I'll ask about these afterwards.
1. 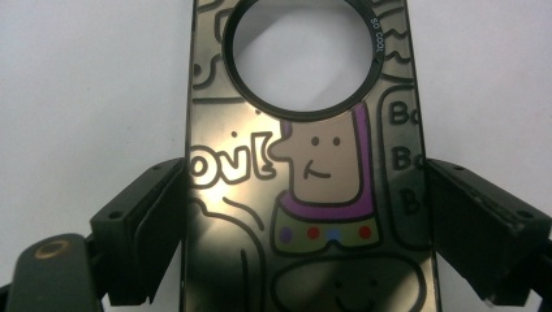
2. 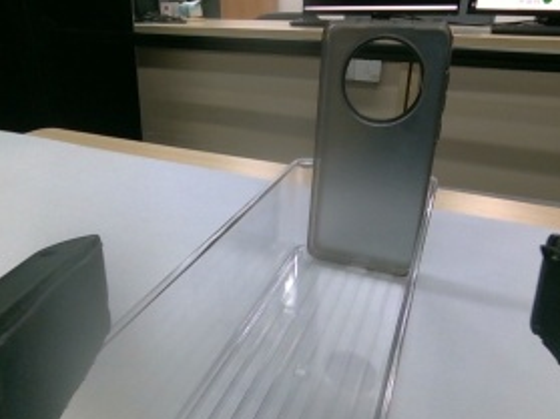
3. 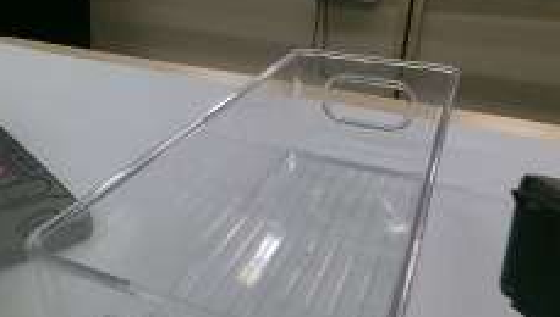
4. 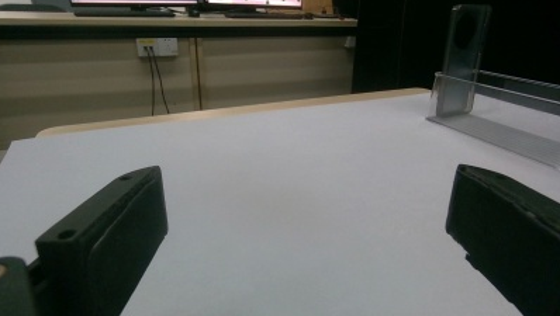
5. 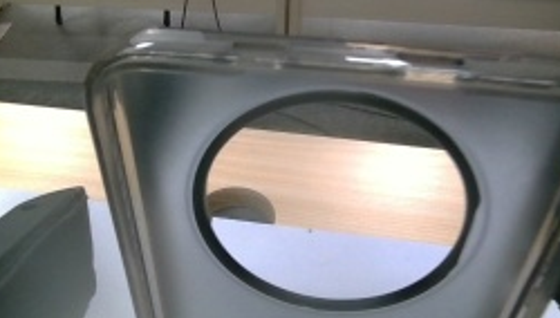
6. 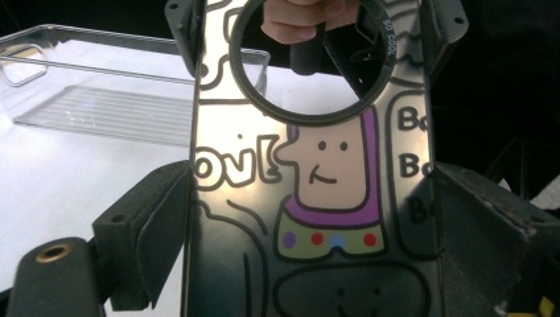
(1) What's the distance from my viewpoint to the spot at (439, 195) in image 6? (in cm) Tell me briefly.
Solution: The depth is 8.4 cm.
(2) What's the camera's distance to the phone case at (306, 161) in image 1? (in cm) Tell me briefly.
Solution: 8.4 cm.
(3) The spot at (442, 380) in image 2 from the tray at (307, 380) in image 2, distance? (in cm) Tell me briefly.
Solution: About 7.0 cm.
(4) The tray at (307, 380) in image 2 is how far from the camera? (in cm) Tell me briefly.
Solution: I'd estimate 22.5 cm.
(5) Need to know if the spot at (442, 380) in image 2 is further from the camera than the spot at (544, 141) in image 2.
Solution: No
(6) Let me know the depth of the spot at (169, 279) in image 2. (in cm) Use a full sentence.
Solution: The camera is 18.2 cm from the spot at (169, 279) in image 2.
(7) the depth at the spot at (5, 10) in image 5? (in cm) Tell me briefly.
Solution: 195.3 cm.
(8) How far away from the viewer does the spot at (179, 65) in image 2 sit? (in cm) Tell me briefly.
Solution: About 167.4 cm from the camera.
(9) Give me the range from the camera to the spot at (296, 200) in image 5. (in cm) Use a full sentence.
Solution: The camera is 30.5 cm from the spot at (296, 200) in image 5.
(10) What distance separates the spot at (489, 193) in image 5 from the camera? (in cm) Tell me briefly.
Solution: I'd say 8.1 cm.
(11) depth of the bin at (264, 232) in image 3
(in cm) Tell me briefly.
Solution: It's about 28.3 cm away.
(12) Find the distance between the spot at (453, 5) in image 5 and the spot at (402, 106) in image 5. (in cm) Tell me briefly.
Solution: 132.9 cm
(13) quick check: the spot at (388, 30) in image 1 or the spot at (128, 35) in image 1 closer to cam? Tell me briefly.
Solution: I'd say the spot at (388, 30) in image 1.
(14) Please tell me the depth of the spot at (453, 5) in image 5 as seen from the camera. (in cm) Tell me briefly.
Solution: I'd say 127.1 cm.
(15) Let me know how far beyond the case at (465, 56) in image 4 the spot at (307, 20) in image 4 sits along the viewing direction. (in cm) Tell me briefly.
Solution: By about 109.5 cm.
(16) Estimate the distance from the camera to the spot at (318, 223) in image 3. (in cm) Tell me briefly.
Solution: Roughly 29.6 cm from the viewpoint.
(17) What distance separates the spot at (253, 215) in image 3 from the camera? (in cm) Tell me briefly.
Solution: It's roughly 29.7 cm from the lens.
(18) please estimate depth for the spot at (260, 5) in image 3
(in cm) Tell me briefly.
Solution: About 158.3 cm from the camera.
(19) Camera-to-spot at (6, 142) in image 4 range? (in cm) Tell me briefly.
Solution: 121.5 cm from the camera.
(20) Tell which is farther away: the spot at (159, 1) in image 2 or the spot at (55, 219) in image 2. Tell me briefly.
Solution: I think the spot at (159, 1) in image 2.
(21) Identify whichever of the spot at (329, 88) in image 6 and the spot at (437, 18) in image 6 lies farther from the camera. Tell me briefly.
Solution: The spot at (329, 88) in image 6, by depth.
